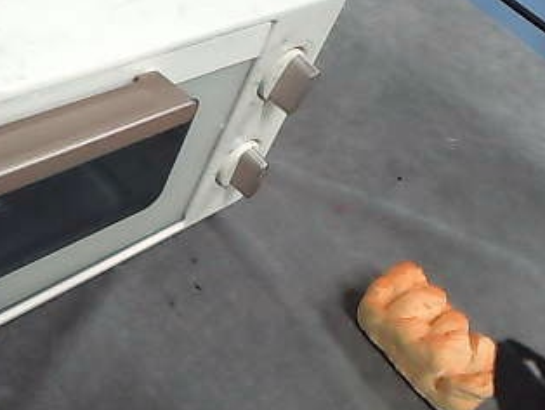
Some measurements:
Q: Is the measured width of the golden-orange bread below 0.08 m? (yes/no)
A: Yes
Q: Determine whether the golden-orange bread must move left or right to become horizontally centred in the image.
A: Left
